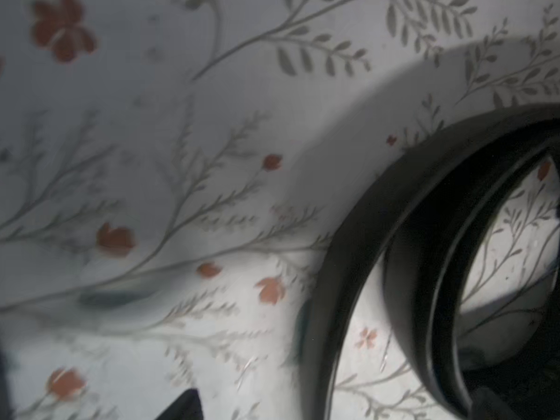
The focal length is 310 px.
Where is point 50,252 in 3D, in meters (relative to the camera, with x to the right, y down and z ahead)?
(-0.072, 0.013, 0.116)

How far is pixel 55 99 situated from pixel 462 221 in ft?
0.426

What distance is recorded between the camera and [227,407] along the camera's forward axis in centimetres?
13.3

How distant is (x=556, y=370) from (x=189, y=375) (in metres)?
0.170

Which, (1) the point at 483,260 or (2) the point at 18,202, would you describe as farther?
(1) the point at 483,260

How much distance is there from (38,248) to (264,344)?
3.23 inches

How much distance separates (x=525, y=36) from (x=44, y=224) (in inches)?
7.48

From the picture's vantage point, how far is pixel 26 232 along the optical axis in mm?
115

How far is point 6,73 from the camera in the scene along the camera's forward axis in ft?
0.350

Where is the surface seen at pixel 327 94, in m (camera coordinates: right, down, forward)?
(0.018, -0.039, 0.116)

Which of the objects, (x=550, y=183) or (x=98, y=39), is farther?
(x=550, y=183)

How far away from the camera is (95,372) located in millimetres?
125

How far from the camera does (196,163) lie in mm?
116

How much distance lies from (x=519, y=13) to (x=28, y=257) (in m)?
0.198

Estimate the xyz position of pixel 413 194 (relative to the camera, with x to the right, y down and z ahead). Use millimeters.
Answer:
(43, -5, 96)

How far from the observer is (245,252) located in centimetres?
12.3

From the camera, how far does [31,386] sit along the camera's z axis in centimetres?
12.4

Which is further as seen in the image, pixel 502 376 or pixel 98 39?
pixel 502 376

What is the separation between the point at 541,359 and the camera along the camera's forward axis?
0.450ft

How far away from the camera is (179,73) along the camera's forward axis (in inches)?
4.35

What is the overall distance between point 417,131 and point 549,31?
7.3cm
